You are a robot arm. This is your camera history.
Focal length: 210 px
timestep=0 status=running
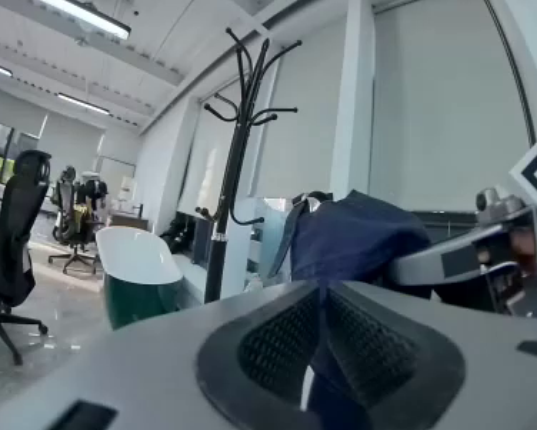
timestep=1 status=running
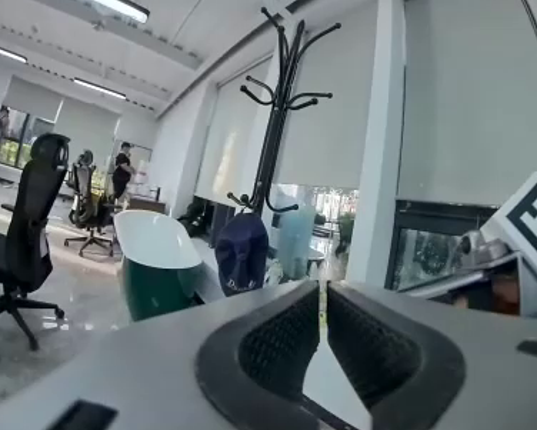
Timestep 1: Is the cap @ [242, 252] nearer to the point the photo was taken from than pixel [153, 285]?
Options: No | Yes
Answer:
Yes
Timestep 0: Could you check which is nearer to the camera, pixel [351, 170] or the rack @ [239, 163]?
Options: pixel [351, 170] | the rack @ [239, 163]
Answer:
the rack @ [239, 163]
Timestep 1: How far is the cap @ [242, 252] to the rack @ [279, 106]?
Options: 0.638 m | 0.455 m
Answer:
0.455 m
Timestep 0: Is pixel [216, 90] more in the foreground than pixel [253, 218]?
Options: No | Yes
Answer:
No
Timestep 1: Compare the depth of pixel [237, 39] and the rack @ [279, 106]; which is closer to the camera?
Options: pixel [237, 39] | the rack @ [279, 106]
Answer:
the rack @ [279, 106]
